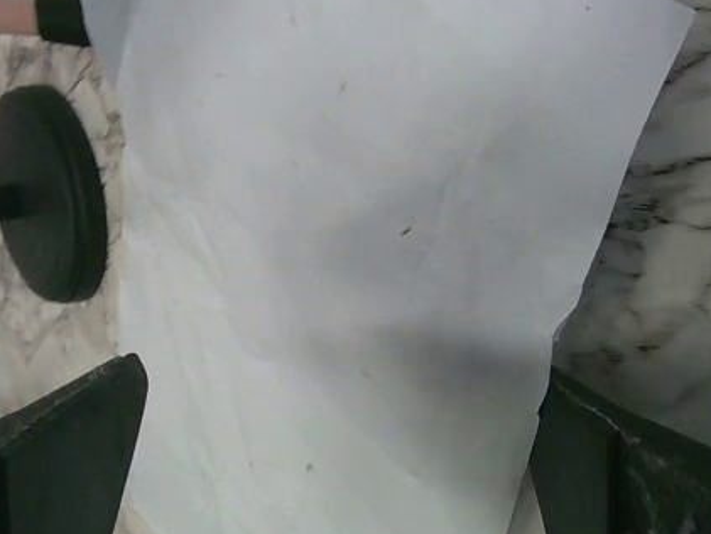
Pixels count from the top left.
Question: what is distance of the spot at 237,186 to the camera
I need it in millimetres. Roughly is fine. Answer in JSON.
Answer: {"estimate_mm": 198}

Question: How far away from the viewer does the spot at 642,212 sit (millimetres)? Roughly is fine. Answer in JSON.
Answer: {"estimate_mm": 133}

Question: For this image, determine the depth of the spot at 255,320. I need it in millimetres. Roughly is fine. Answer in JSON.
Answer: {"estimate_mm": 217}

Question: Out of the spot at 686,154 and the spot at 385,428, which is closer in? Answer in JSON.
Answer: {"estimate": "spot at 686,154"}

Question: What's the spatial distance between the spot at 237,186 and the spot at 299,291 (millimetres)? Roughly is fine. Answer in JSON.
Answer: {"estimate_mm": 37}

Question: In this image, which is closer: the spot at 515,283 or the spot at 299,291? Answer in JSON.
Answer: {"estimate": "spot at 515,283"}

